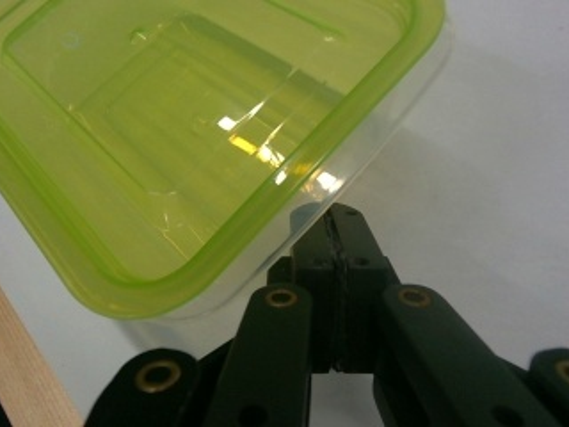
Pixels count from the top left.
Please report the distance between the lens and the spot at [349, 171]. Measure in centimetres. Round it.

12 centimetres.

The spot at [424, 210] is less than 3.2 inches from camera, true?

No.

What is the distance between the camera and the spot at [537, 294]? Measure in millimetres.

105 millimetres.

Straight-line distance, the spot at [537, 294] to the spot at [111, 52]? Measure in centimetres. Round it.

20 centimetres.

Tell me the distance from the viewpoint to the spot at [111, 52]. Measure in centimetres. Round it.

19 centimetres.

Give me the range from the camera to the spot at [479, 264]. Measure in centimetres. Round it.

11 centimetres.

